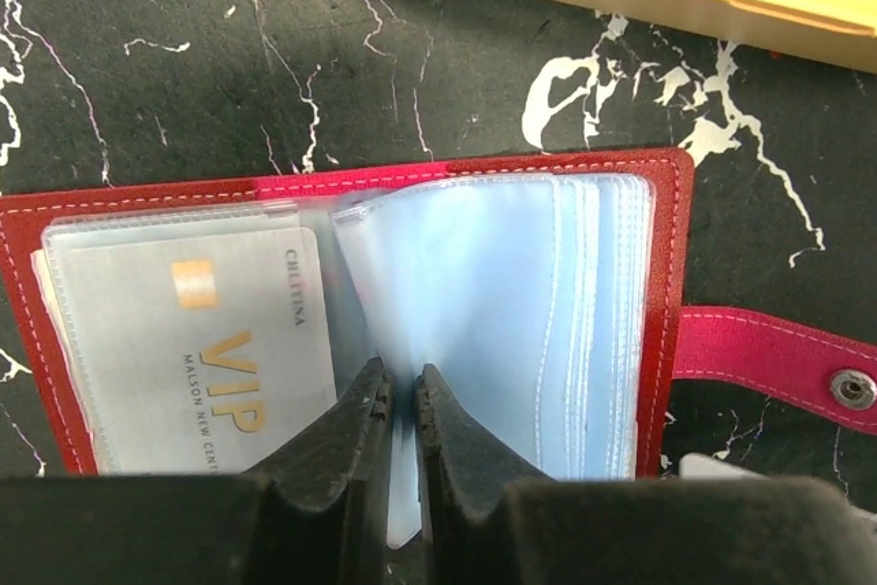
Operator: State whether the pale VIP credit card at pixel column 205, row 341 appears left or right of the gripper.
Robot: left
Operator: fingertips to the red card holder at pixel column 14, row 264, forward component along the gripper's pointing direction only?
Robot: 10 mm
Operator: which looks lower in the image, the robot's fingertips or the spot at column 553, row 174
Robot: the robot's fingertips
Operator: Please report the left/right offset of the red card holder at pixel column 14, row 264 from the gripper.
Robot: left 88 mm
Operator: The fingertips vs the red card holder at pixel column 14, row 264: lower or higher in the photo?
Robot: lower
